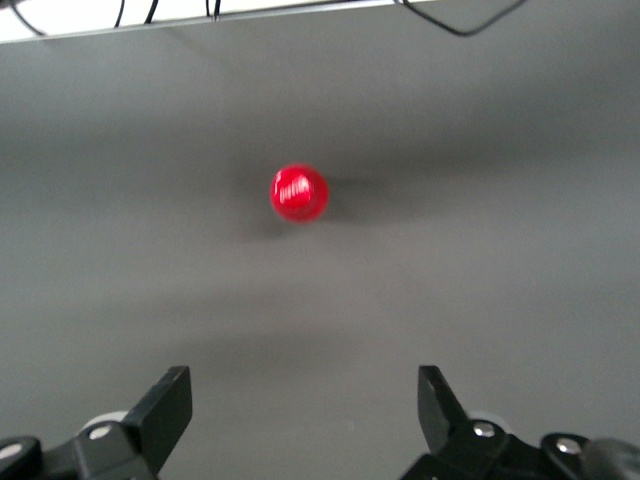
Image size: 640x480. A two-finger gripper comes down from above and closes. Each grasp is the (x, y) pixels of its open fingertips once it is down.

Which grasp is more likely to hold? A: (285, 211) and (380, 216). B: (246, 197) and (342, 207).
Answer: B

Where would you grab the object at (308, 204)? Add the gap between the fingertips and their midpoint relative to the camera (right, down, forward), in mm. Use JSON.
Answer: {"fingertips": [[275, 227], [318, 161]], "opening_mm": 65, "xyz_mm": [-22, -38, 318]}

